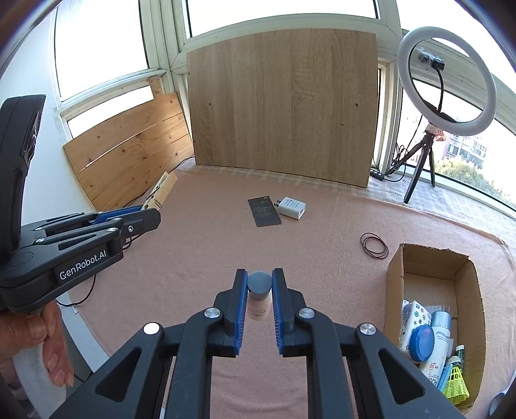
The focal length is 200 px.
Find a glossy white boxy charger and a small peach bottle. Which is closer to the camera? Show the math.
Glossy white boxy charger: at (292, 208), depth: about 39.4 cm
Small peach bottle: at (258, 307), depth: about 12.0 cm
Depths: 12.0 < 39.4
Closer to the camera: small peach bottle
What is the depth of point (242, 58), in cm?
39.9
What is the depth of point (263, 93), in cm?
44.1
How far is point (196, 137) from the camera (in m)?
0.602
